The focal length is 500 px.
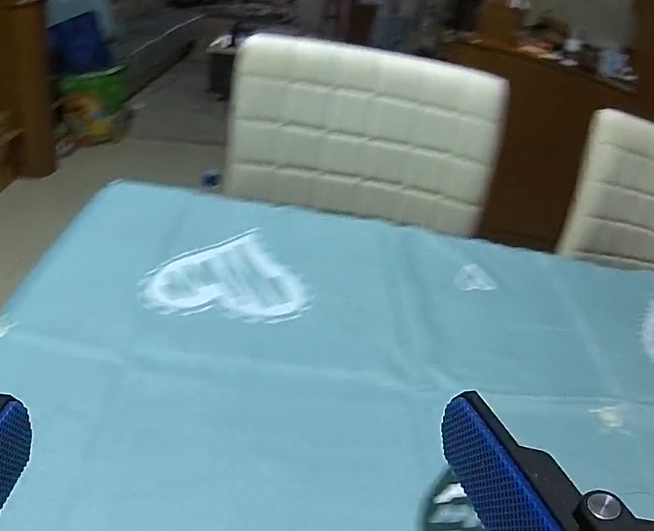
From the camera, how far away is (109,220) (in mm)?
565

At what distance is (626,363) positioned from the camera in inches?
20.27

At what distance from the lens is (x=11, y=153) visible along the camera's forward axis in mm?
1987

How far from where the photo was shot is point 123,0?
3862mm

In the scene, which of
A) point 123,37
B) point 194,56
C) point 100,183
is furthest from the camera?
point 194,56

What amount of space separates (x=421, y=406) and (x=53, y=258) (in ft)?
1.33

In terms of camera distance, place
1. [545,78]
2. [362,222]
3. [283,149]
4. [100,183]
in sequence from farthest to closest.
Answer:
[100,183] → [545,78] → [283,149] → [362,222]

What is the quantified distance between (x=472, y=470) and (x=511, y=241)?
2.31 metres

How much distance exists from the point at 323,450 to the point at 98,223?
38.3cm

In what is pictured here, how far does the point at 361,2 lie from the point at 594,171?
5.28 meters

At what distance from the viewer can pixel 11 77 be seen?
5.921 feet

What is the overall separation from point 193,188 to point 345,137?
1.65 metres

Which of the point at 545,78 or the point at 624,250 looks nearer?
the point at 624,250

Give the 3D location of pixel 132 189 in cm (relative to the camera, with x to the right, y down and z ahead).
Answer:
(-25.8, -10.3, 63.5)

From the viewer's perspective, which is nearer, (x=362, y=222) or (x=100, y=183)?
(x=362, y=222)

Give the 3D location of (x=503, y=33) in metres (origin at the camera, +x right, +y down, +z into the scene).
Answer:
(0.755, -0.926, 1.815)

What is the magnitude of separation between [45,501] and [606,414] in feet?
1.66

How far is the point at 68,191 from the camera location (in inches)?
80.58

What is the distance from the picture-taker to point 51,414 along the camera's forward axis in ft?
1.10

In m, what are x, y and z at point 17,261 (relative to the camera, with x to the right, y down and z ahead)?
(-1.116, -0.013, 1.587)

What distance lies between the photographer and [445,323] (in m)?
0.52

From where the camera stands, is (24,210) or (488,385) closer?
(488,385)

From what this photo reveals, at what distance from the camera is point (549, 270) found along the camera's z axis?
0.65 m
